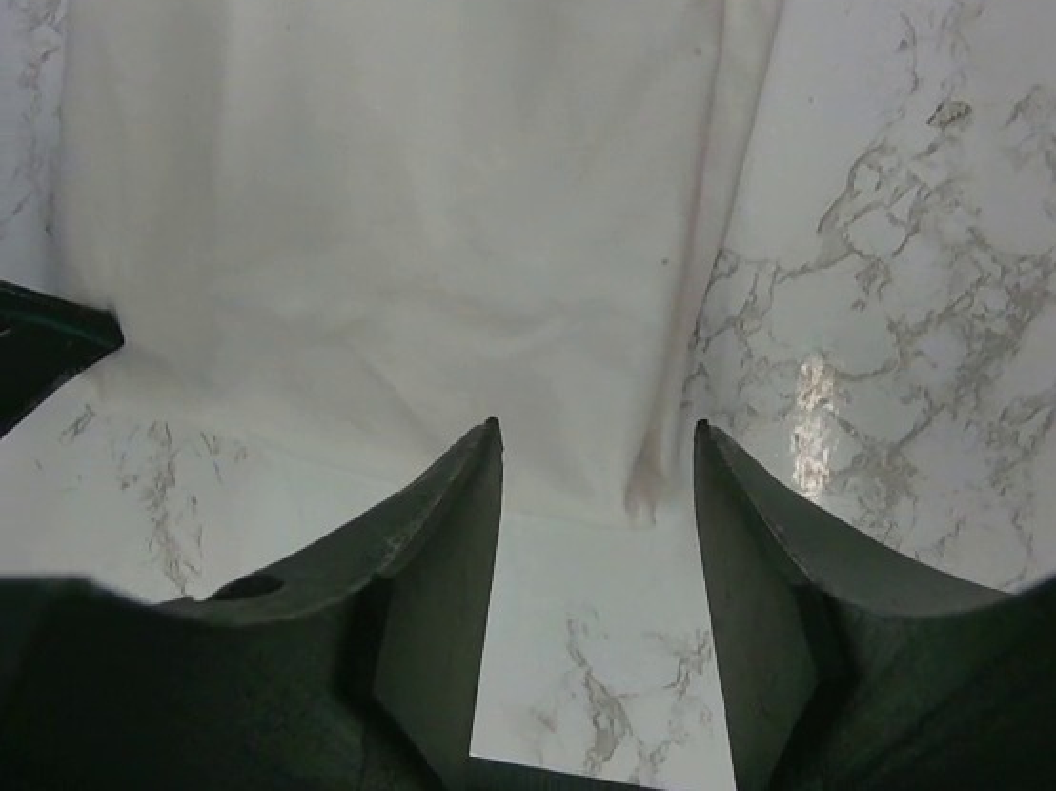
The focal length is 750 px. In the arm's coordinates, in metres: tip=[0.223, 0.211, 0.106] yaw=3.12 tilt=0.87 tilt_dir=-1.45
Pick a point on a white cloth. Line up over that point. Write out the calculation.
White cloth: pixel (405, 136)
Where the gripper would land: (646, 401)
Offset right in the picture ≈ -0.081 m
Offset up in the picture ≈ 0.088 m
Picture right, in the arm's axes = (cos(yaw), sin(yaw)) = (cos(3.12), sin(3.12)) = (-1.000, 0.022)
Picture up, in the arm's axes = (-sin(yaw), cos(yaw)) = (-0.022, -1.000)
Move = offset right × picture right + offset up × picture up = -0.081 × (-1.000, 0.022) + 0.088 × (-0.022, -1.000) = (0.079, -0.090) m
Goal = tip + move = (0.223, 0.211) + (0.079, -0.090) = (0.302, 0.121) m
Distance to move = √(0.079² + (-0.090)²) = 0.120 m
Lined up before moving (within 0.02 m)? 0.120 ≥ 0.02, so no
